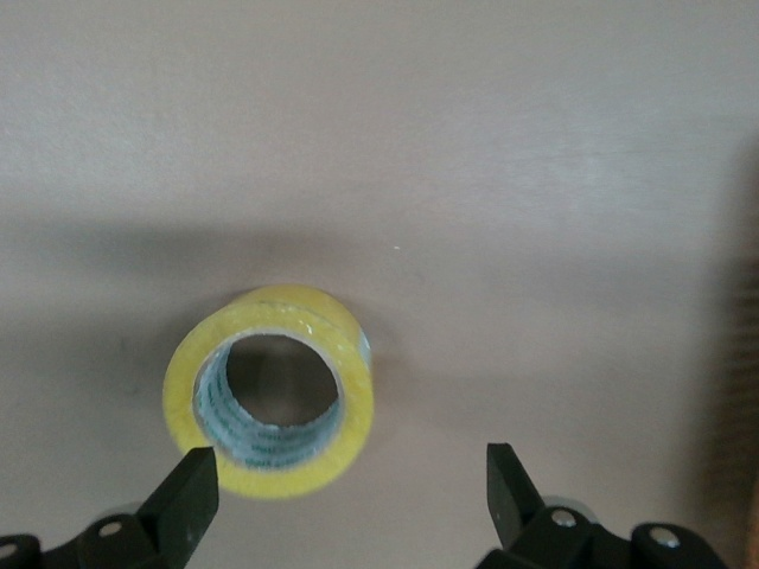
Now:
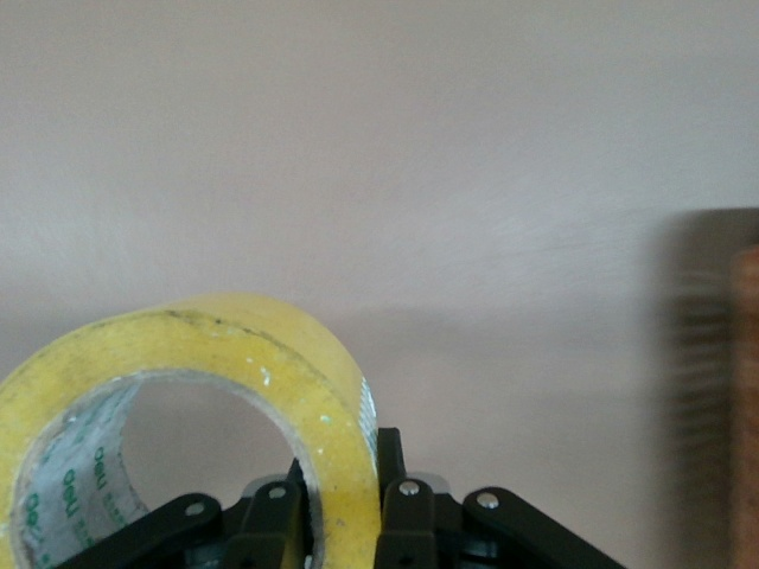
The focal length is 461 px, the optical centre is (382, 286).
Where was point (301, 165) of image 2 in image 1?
[379, 38]
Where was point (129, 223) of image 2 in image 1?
[196, 88]
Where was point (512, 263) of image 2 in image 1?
[589, 165]
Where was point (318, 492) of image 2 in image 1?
moved
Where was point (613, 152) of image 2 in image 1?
[719, 49]
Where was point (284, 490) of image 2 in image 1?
on the gripper
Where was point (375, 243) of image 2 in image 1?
[448, 131]
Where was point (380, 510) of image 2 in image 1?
moved
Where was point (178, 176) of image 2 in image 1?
[248, 40]
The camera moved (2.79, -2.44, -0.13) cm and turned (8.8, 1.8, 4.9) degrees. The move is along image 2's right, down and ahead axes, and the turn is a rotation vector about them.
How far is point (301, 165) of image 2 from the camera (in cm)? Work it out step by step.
In image 1: (379, 38)
Lens distortion: small
With the camera's turn undone = (379, 38) rotated by (-8.8, -1.8, -4.9) degrees = (348, 124)
Disparity in x = 348 - 301 = 47 px
Pixels from centre = 348 - 382 = -34 px
Depth = (focal length · move right - pixels from centre · move ahead) / disparity = (461 · 2.79 - (-34) · (-0.13)) / 47 = (1286.19 - 4.42) / 47 = 1281.77 / 47 = 27.3 cm
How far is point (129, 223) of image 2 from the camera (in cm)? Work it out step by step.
In image 1: (196, 88)
Lens distortion: small
With the camera's turn undone = (196, 88) rotated by (-8.8, -1.8, -4.9) degrees = (176, 181)
Disparity in x = 176 - 129 = 47 px
Pixels from centre = 176 - 382 = -206 px
Depth = (focal length · move right - pixels from centre · move ahead) / disparity = (461 · 2.79 - (-206) · (-0.13)) / 47 = (1286.19 - 26.78) / 47 = 1259.41 / 47 = 26.8 cm
